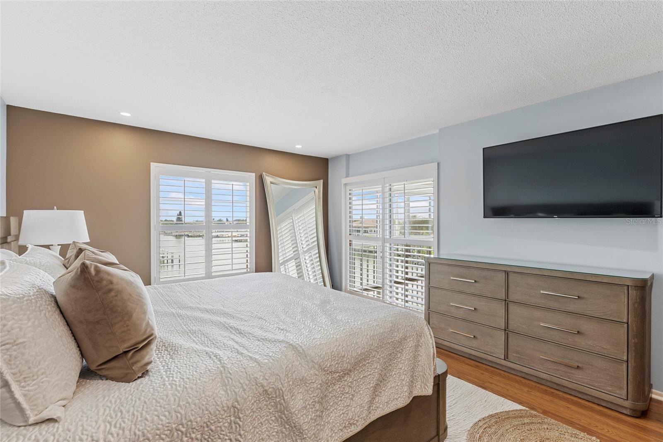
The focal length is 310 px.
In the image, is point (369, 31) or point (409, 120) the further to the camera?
point (409, 120)

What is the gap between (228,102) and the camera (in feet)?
9.16

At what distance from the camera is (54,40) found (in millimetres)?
1844

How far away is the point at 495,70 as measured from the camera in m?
2.23

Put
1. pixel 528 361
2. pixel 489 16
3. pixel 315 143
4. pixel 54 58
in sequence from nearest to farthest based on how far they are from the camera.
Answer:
pixel 489 16 < pixel 54 58 < pixel 528 361 < pixel 315 143

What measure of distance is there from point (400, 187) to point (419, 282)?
1252mm

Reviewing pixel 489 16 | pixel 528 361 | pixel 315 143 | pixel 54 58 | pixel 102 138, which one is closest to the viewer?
pixel 489 16

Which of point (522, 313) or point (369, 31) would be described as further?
point (522, 313)

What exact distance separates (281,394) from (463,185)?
9.84ft

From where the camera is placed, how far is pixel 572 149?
256 centimetres

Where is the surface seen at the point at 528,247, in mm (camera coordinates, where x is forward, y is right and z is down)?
(2941, 1836, 246)

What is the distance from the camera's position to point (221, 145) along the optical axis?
13.6ft

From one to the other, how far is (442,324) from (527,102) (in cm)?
224

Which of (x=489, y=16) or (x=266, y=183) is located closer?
(x=489, y=16)

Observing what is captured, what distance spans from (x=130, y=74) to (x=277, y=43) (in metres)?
1.18

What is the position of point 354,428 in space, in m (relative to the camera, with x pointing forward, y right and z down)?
(1.33, 0.10, 0.87)

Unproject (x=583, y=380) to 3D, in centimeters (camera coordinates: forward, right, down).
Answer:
(228, 182, 116)

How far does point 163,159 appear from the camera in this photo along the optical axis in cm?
371

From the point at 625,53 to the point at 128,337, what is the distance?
3096 mm

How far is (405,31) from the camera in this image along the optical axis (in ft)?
5.85

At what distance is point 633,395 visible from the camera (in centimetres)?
207

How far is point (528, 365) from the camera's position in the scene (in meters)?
2.56

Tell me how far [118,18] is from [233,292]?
176cm
